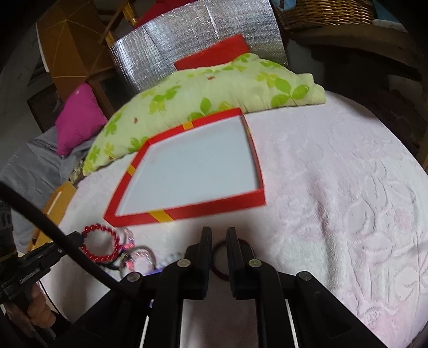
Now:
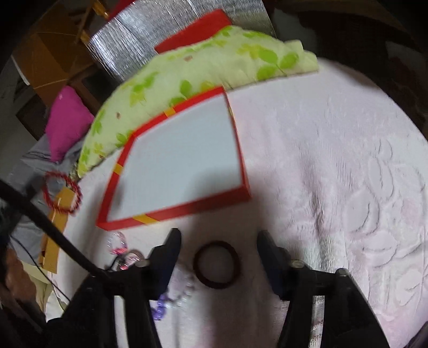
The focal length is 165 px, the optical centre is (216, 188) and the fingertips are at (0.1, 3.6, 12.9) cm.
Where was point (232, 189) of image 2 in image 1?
[250, 193]
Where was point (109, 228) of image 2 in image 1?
[117, 223]
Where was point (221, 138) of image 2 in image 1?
[238, 152]
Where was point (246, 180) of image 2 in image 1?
[262, 186]
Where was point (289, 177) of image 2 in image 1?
[298, 188]
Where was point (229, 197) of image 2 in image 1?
[247, 199]
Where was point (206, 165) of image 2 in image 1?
[223, 173]
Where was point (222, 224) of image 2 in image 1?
[237, 224]
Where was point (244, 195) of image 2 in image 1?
[260, 199]
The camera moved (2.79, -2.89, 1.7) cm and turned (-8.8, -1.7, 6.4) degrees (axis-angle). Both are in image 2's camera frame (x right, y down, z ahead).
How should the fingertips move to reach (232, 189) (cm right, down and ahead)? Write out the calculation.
In image 1: (250, 193)
Lens distortion: small
Corrected for the turn = (250, 193) rotated by (8.8, 1.7, -6.4) degrees = (254, 163)
Shift in y = 163 - 189 = -26 px
Pixels from centre = 163 - 188 = -25 px
Depth = (focal length * move down - pixels from centre * move ahead) / shift = (165 * (-2.89) - (-25) * 1.7) / (-26) = (-476.85 - (-42.5)) / (-26) = -434.35 / (-26) = 16.7 cm
Right of the camera = (x - centre x) * depth / focal length = (232 - 216) * 16.7 / 165 = 1.6 cm
Down from the camera = (y - centre y) * depth / focal length = (189 - 188) * 16.7 / 165 = 0.1 cm
Offset = (right, down, depth) - fingertips = (1.6, 0.1, 16.7) - (0.1, 3.6, 12.9) = (1.5, -3.5, 3.8) cm
Between the fingers? no
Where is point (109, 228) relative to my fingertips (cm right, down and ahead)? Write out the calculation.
In image 1: (117, 223)
Lens distortion: noticeable, but triangulation still works here
Corrected for the turn = (117, 223) rotated by (8.8, 1.7, -6.4) degrees = (129, 207)
Shift in y = 207 - 228 = -21 px
Pixels from centre = 207 - 188 = 19 px
Depth = (focal length * move down - pixels from centre * move ahead) / shift = (165 * (-2.89) - 19 * 1.7) / (-21) = (-476.85 - 32.3) / (-21) = -509.15 / (-21) = 24.2 cm
Right of the camera ~ -19.2 cm
Down from the camera ~ 7.1 cm
Offset = (right, down, depth) - fingertips = (-19.2, 7.1, 24.2) - (0.1, 3.6, 12.9) = (-19.3, 3.5, 11.3) cm
Between the fingers? no
